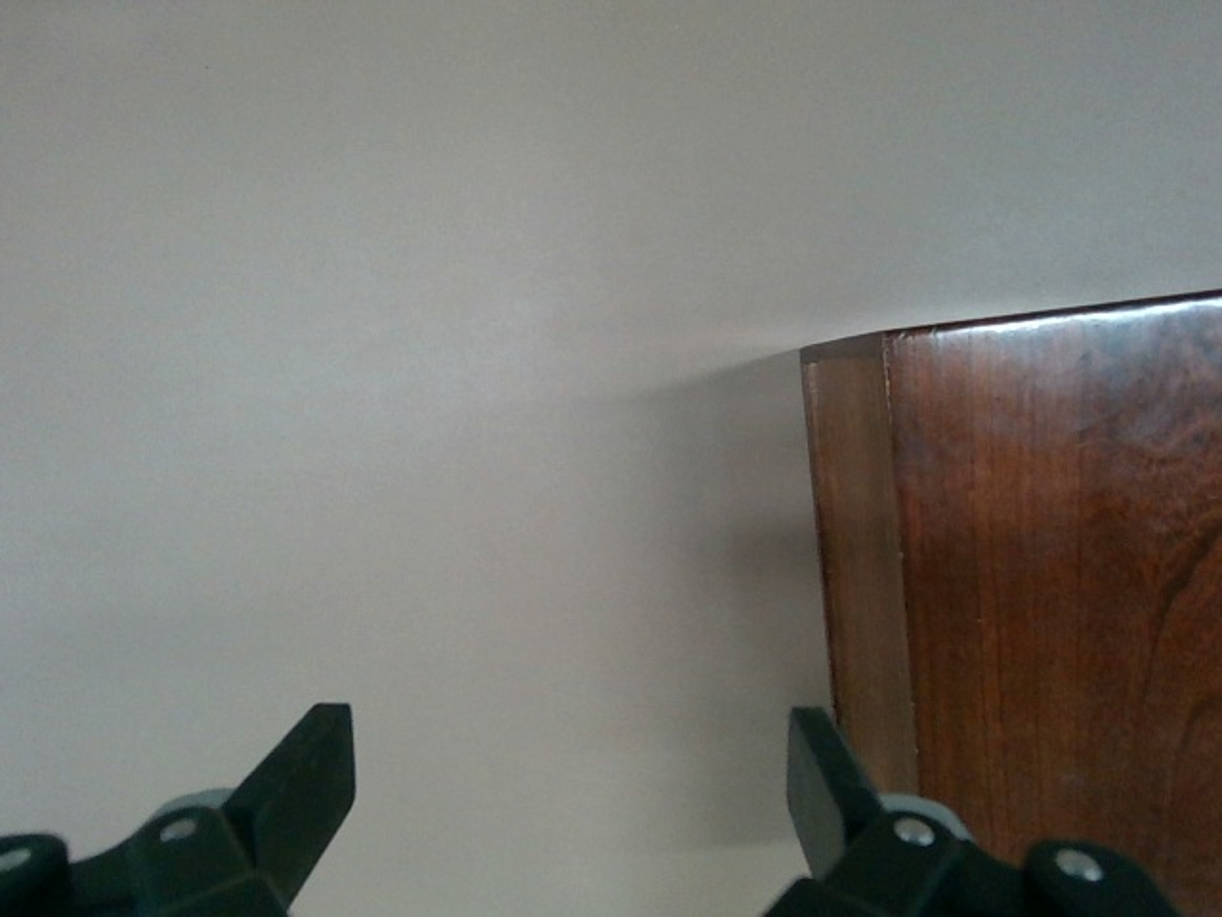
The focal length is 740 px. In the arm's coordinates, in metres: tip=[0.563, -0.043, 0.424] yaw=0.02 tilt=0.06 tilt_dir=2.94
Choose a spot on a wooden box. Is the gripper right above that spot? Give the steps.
Wooden box: at (1016, 469)
Spot straight below the gripper: (636, 503)
Gap right in the picture ~ 0.198 m
Gap up in the picture ~ 0.042 m
Picture right, in the arm's axes = (cos(yaw), sin(yaw)) = (cos(0.02), sin(0.02)) = (1.000, 0.020)
Picture up, in the arm's axes = (-sin(yaw), cos(yaw)) = (-0.020, 1.000)
Move = gap right * picture right + gap up * picture up = 0.198 * (1.000, 0.020) + 0.042 * (-0.020, 1.000) = (0.197, 0.046) m
Goal = tip + move = (0.563, -0.043) + (0.197, 0.046) = (0.760, 0.003) m
Length of the move = sqrt(0.197**2 + 0.046**2) = 0.202 m
Lined up (within 0.02 m)? 0.202 >= 0.02, so no
